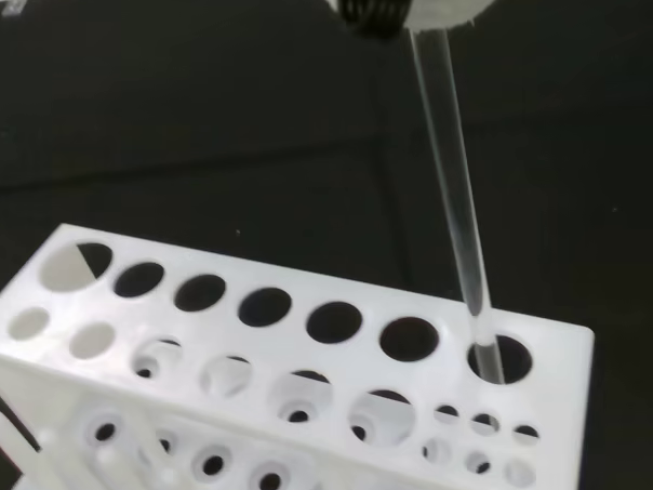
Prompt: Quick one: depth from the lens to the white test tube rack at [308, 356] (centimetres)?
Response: 23.3 centimetres

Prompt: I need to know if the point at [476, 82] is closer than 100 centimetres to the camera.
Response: Yep

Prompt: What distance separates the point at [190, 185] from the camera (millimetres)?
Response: 453 millimetres

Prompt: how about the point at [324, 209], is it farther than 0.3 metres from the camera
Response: Yep

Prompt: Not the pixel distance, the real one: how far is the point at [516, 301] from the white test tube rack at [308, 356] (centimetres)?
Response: 16.0 centimetres

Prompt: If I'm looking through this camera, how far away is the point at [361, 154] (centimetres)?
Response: 45.7 centimetres

